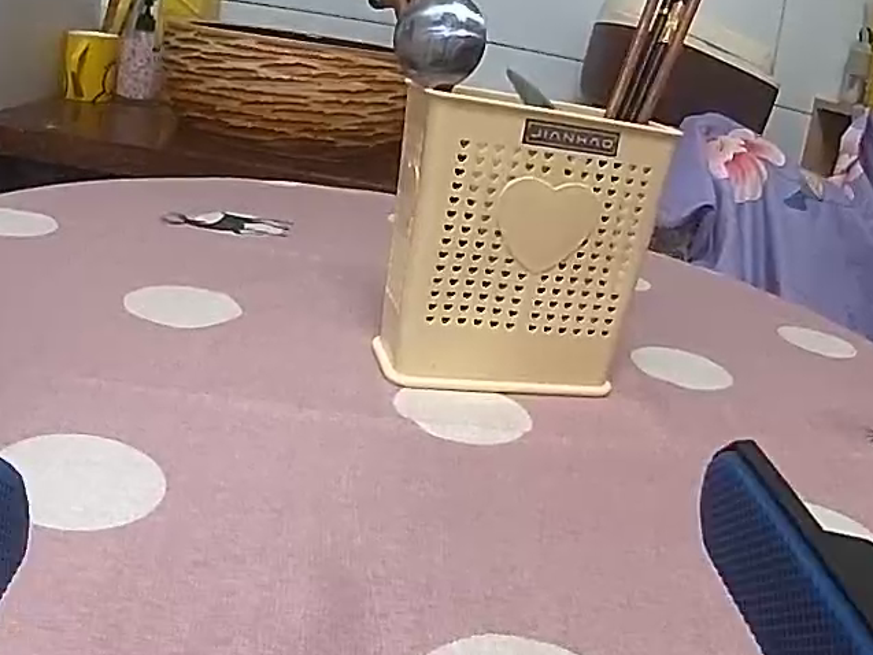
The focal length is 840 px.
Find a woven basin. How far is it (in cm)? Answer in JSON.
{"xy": [289, 89], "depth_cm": 97.5}
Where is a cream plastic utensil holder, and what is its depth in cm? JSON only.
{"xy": [525, 213], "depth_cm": 42.2}
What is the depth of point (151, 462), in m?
0.33
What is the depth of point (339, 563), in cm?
28.1
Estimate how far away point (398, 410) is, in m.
0.41
